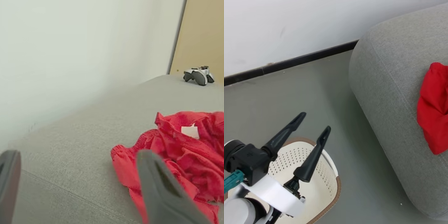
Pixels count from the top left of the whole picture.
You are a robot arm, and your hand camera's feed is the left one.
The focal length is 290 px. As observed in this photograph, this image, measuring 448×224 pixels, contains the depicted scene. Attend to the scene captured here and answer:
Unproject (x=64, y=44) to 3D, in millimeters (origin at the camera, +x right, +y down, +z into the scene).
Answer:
(-173, -242, 1057)

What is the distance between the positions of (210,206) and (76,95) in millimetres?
864

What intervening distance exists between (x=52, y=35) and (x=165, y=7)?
1.09 metres

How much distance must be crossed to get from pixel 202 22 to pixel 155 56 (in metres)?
0.47

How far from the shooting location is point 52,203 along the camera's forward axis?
50.0 centimetres

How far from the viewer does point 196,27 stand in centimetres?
218.6

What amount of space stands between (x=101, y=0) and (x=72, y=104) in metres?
0.43

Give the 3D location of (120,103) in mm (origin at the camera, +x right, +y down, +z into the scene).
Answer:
(26, -23, 862)

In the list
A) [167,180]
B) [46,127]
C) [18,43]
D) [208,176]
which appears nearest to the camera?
[167,180]

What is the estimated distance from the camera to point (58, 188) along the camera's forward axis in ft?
1.66

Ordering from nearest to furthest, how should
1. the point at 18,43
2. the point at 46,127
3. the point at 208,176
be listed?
the point at 208,176, the point at 46,127, the point at 18,43

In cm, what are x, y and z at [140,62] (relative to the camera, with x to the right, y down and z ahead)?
(16.5, -29.1, 177.8)

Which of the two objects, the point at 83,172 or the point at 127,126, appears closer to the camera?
the point at 83,172

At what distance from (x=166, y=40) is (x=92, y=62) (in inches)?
38.33

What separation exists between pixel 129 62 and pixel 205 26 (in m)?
0.85

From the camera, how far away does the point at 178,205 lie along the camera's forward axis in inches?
3.29

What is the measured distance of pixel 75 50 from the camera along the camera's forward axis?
3.722ft

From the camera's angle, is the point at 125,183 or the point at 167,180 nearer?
the point at 167,180

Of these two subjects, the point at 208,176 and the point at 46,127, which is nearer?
the point at 208,176

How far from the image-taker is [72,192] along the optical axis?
0.50m

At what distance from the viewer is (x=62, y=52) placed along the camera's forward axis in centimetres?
105.9

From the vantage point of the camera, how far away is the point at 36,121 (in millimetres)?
1034

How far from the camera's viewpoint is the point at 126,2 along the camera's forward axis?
140.3 centimetres
